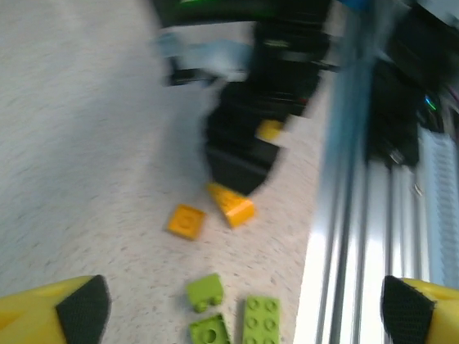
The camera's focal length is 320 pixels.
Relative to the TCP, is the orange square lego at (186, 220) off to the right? no
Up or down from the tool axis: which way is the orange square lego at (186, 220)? down
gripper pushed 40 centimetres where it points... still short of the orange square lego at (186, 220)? no
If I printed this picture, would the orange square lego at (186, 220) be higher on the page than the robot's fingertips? yes
